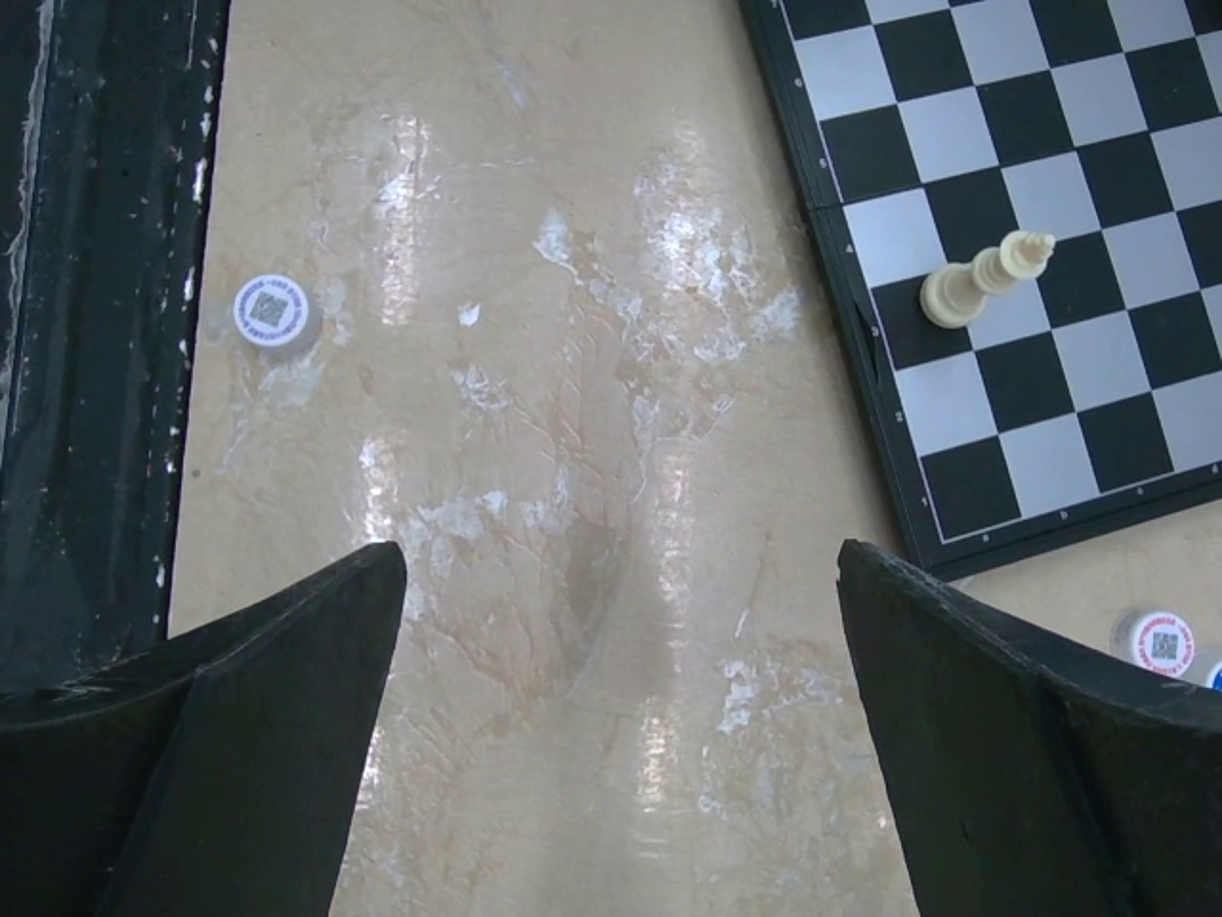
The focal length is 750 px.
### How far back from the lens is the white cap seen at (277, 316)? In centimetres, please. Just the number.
28.9

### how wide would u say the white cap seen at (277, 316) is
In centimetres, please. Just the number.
2.8

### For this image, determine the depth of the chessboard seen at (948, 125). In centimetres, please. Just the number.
31.0

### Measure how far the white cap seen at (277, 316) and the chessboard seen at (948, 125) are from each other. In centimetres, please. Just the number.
28.3

